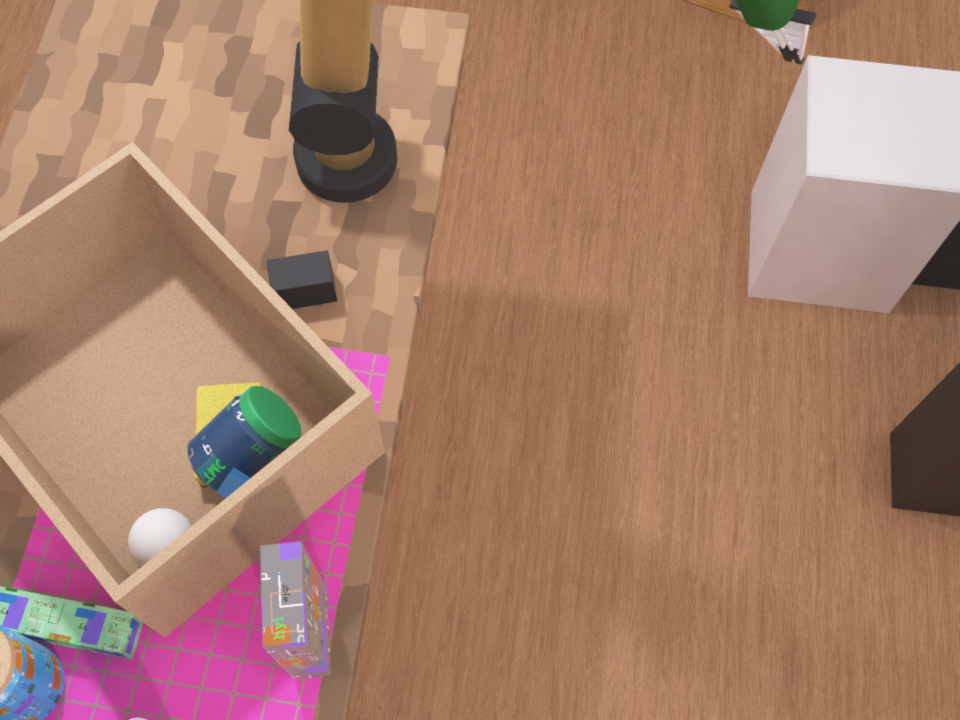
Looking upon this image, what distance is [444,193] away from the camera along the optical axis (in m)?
2.371

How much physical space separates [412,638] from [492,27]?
1.415 metres

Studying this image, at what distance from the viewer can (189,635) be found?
1135 mm

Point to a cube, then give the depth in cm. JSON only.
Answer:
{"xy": [232, 482], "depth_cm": 107.3}

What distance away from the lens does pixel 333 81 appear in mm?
1180

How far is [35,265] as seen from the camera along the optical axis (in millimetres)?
1197

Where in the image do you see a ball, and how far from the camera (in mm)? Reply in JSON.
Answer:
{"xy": [155, 533], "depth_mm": 1108}

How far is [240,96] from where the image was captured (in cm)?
142.0

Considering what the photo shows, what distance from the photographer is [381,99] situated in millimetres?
1419

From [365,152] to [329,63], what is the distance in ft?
0.597

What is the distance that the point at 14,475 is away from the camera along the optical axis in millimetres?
1206

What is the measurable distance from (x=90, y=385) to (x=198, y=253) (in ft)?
0.635

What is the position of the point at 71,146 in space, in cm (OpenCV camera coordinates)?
(-51.7, -27.0, 138.7)

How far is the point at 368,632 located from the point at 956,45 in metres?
1.878

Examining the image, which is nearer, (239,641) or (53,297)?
(239,641)

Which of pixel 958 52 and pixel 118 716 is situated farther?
pixel 958 52

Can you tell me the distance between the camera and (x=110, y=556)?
1125 millimetres

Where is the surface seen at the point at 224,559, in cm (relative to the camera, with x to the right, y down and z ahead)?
(-25.6, 20.0, 109.7)
